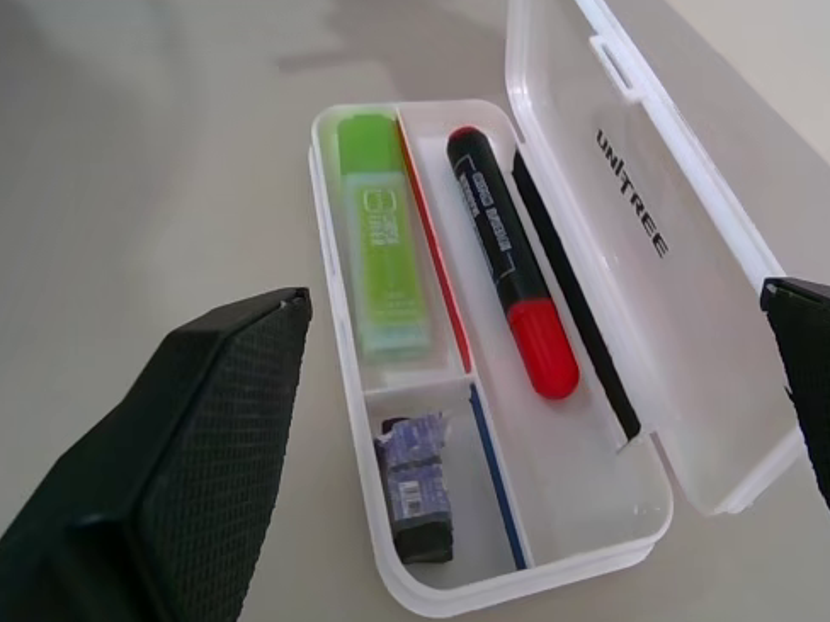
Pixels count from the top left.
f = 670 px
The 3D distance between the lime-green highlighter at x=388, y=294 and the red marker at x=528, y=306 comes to 4.9cm.
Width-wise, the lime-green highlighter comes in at 2.3cm.
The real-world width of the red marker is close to 1.6cm.
